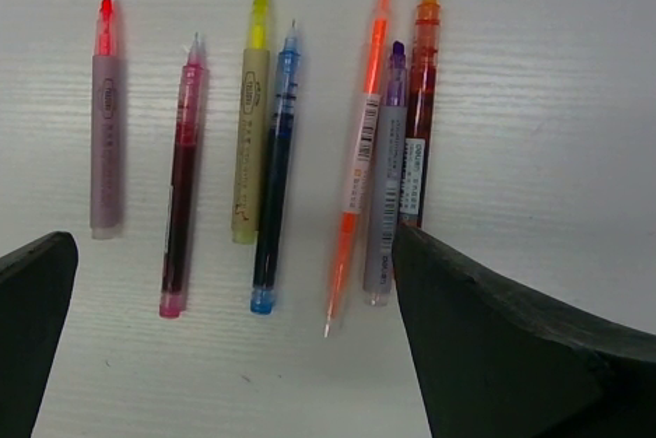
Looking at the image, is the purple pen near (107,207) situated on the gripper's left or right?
left

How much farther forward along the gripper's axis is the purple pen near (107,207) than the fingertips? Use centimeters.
6.4 centimetres

